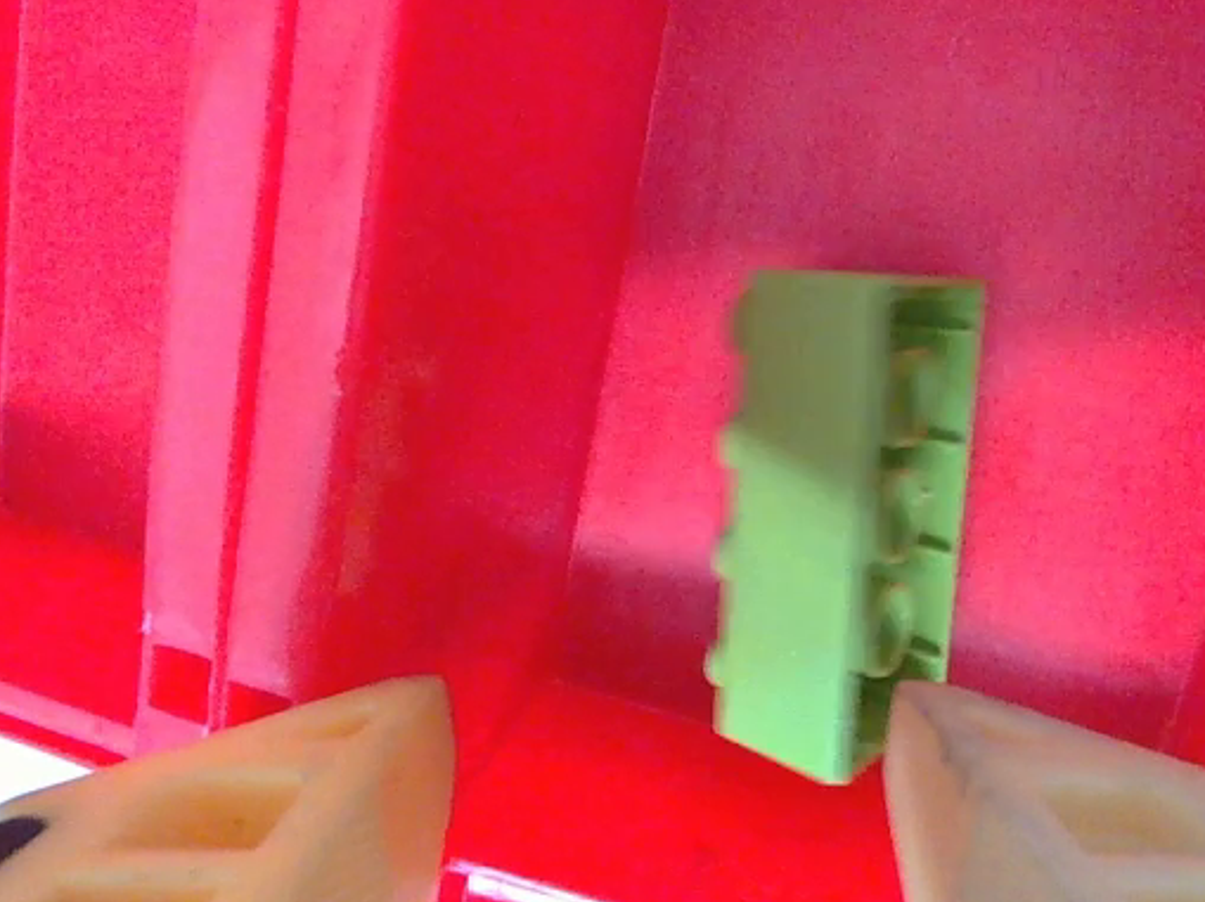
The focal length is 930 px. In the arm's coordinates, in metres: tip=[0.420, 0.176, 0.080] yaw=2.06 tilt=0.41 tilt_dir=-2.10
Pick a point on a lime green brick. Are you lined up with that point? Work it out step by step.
Lime green brick: at (841, 522)
Where the gripper would land: (751, 560)
Gap right in the picture ≈ 0.016 m
Gap up in the picture ≈ 0.019 m
Picture right, in the arm's axes = (cos(yaw), sin(yaw)) = (cos(2.06), sin(2.06)) = (-0.470, 0.883)
Picture up, in the arm's axes = (-sin(yaw), cos(yaw)) = (-0.883, -0.470)
Move = gap right × picture right + gap up × picture up = 0.016 × (-0.470, 0.883) + 0.019 × (-0.883, -0.470) = (-0.024, 0.005) m
New position = tip + move = (0.420, 0.176) + (-0.024, 0.005) = (0.396, 0.181) m
Length of the move = √((-0.024)² + 0.005²) = 0.025 m
Lined up (within 0.02 m)? 0.025 ≥ 0.02, so no
